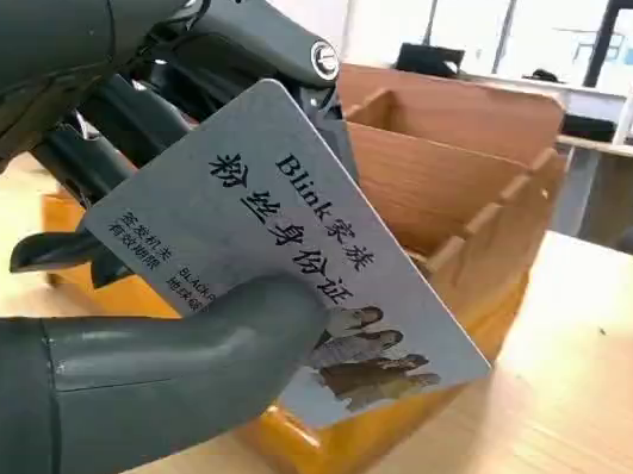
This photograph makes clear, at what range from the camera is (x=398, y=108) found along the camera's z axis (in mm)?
303

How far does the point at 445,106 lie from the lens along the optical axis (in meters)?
0.289

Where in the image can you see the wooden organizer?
[457, 162]

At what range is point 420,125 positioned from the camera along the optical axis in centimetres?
29.8

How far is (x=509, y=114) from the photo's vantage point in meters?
0.274

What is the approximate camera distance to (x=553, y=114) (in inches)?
10.41

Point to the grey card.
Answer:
(289, 259)

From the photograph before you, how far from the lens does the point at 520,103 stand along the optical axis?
0.271 m
